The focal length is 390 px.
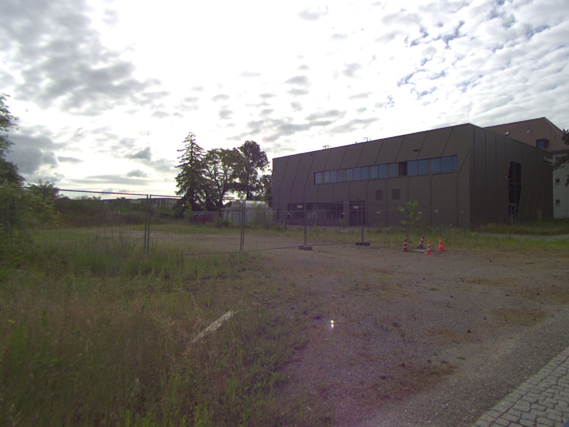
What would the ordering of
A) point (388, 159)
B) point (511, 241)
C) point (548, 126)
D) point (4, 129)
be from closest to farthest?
point (4, 129) → point (511, 241) → point (388, 159) → point (548, 126)

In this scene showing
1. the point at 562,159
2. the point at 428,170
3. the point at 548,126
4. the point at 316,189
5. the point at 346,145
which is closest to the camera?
the point at 428,170

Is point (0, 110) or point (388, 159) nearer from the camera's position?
point (0, 110)

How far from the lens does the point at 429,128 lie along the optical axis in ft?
135

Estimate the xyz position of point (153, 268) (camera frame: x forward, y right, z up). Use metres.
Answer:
(9.48, -3.18, -1.28)

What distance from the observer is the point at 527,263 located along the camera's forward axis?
39.9ft

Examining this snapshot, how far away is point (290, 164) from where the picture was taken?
57.3m

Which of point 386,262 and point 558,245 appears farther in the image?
point 558,245

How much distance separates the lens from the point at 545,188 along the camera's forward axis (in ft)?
173

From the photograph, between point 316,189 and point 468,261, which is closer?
point 468,261

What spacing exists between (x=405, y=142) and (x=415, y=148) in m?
1.38

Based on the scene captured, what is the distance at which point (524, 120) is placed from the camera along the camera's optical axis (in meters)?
76.4

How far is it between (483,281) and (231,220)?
36942 mm

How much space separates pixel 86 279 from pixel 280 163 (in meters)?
52.5

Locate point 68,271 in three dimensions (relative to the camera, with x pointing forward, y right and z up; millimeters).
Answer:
(7451, -4144, -1063)

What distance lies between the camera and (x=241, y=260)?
38.3ft

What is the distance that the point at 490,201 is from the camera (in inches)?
1588

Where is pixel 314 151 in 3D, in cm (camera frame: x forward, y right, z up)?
(5358, 407, 818)

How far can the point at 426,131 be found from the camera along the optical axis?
1623 inches

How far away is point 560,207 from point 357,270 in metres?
70.6

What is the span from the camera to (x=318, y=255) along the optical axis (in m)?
13.8

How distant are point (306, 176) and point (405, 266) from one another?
44085mm

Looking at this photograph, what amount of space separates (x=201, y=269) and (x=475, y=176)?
36474 millimetres
